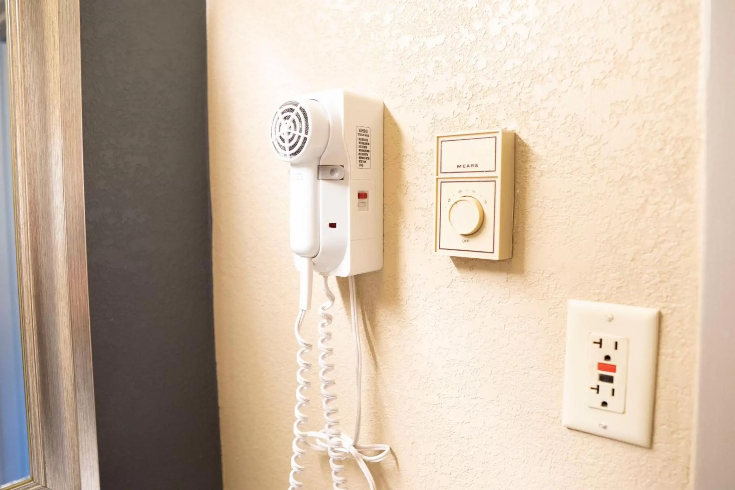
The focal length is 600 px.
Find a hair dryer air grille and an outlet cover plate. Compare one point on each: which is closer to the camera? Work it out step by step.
Hair dryer air grille: at (289, 129), depth ~ 58.7 cm
Outlet cover plate: at (636, 370), depth ~ 49.4 cm
Comparison: 49.4 < 58.7
Closer to the camera: outlet cover plate
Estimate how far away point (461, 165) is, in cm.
55.2
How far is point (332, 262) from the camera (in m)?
0.616
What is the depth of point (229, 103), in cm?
78.7
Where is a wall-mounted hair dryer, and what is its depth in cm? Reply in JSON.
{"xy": [334, 181], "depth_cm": 60.4}
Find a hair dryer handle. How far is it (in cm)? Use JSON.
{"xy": [305, 209], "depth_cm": 61.3}
